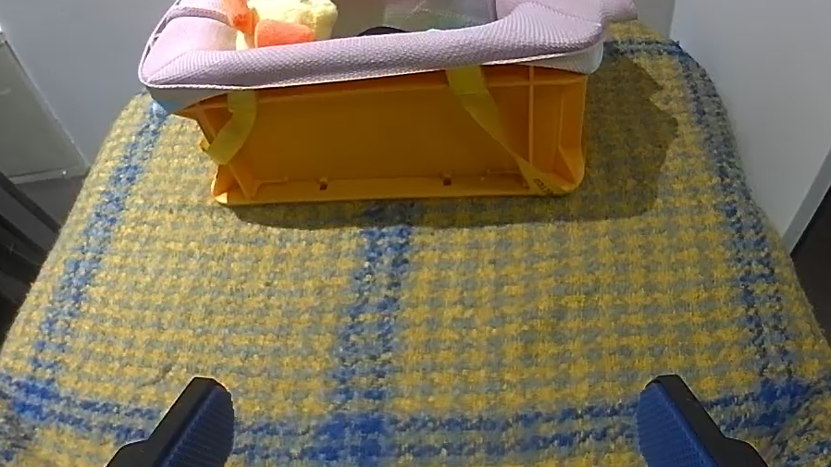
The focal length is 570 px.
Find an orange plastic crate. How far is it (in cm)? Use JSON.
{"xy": [381, 138], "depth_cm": 37.5}
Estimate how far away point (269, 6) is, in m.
0.329
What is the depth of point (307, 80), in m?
0.310
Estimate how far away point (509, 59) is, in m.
0.294
